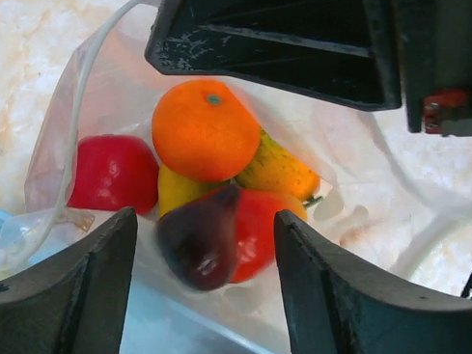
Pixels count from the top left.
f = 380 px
1. Consider two statements: the dark maroon fruit at (195, 233) is to the right of the yellow fruit at (274, 171), and the dark maroon fruit at (195, 233) is to the left of the yellow fruit at (274, 171). Which statement fails, the first claim or the second claim?
the first claim
2. If a printer prints this photo starting from its top edge, which of the dark maroon fruit at (195, 233) or the yellow fruit at (274, 171) gets printed first?
the yellow fruit
3. To list the dark maroon fruit at (195, 233) ahead of the yellow fruit at (274, 171) when naming things across the image from one edge to the other, which edge, right or left, do you begin at?
left
